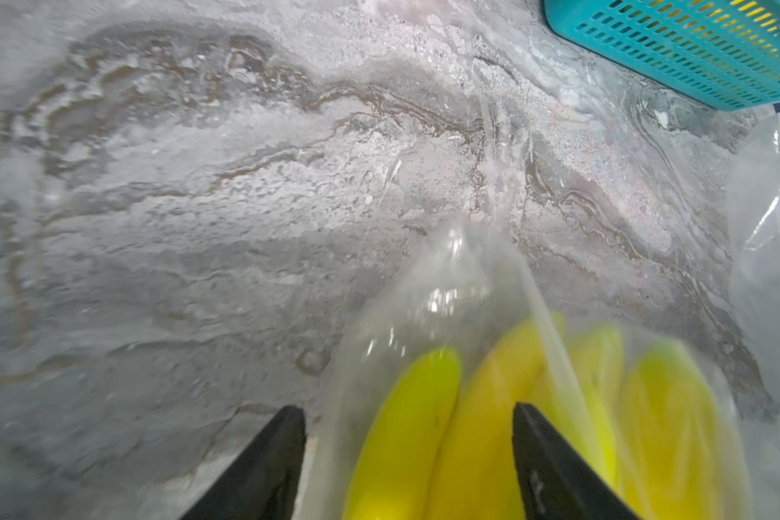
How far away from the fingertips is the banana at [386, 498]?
It's 4.0 centimetres.
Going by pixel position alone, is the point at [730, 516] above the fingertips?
No.
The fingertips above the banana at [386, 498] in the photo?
Yes.
